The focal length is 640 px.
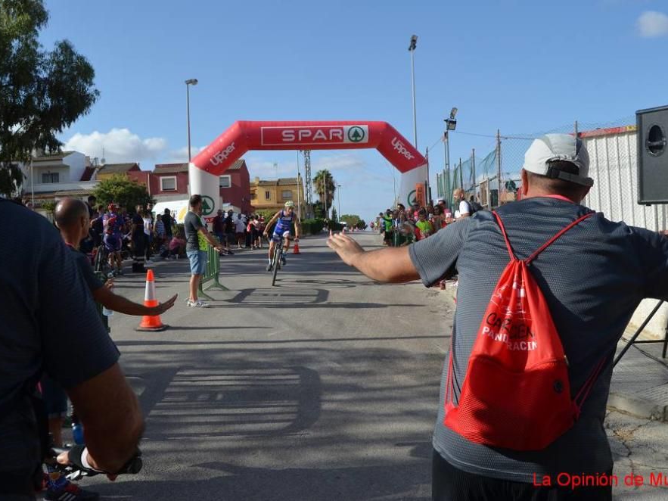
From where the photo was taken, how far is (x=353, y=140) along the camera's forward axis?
1862 cm

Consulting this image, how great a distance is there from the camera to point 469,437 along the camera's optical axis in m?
1.99

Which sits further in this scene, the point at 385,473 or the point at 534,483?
the point at 385,473

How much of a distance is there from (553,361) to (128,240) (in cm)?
1823

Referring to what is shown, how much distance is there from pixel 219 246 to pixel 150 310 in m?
6.63

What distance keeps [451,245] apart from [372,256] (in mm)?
361

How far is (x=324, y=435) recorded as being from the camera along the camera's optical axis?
4.71m

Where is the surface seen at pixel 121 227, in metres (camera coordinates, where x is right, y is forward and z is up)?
(-5.39, 16.35, 0.59)

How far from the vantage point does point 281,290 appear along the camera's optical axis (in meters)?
13.0

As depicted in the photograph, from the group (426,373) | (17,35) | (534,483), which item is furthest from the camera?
(17,35)

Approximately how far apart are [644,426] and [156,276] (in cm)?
1306

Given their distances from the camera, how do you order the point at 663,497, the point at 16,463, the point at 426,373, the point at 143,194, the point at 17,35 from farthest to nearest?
the point at 143,194 > the point at 17,35 > the point at 426,373 > the point at 663,497 > the point at 16,463

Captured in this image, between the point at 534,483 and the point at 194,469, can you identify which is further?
the point at 194,469

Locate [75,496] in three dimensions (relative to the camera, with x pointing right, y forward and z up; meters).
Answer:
(-1.47, 3.66, -1.40)

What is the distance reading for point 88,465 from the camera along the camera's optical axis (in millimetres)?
1663

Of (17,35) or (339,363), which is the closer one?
(339,363)

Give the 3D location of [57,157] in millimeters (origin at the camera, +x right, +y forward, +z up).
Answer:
(-26676, 62266, 8953)

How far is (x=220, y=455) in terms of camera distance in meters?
4.34

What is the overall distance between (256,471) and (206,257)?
288 inches

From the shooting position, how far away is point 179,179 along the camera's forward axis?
68.8 metres

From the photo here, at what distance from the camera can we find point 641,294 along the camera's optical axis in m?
2.14

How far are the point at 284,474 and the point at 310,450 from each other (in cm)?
43

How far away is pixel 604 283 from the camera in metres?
2.02
